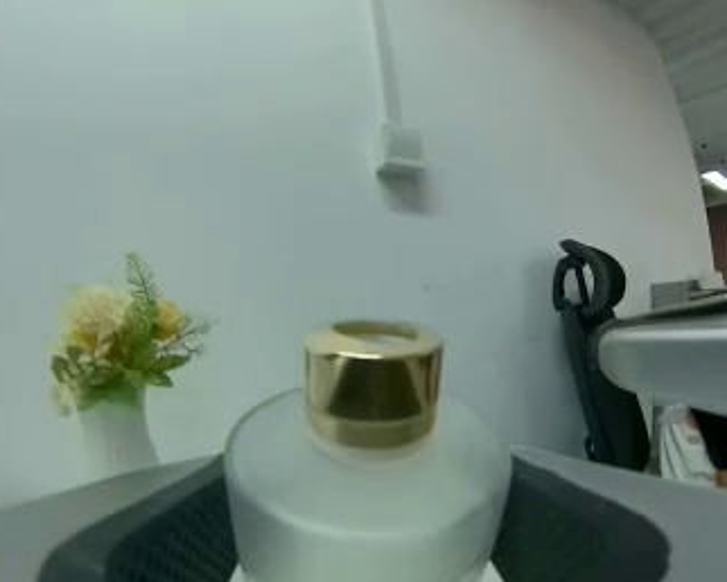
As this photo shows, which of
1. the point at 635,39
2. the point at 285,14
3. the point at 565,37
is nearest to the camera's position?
the point at 285,14

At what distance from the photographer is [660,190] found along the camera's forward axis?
3.617 feet

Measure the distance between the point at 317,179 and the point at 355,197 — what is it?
0.07 m

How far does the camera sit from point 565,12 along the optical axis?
989 mm

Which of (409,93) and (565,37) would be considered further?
(565,37)

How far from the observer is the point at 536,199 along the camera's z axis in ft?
2.54

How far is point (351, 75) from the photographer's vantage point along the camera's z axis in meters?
0.60

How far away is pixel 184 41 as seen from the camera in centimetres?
48.1

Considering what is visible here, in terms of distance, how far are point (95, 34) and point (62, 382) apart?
603mm

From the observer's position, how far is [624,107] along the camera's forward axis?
1.06 metres

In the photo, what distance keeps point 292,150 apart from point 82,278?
0.39 m

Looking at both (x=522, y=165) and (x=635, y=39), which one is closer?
(x=522, y=165)

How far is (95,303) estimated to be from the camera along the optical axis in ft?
0.80

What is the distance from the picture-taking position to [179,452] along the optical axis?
0.45m

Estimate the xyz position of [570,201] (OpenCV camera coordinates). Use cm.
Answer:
(56.3, -24.4, 83.0)

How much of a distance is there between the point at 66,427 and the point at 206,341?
0.26 metres

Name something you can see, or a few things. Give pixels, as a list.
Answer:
- small container (369, 544)

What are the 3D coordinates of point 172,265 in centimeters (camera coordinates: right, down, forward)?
(-28.4, -3.9, 46.7)
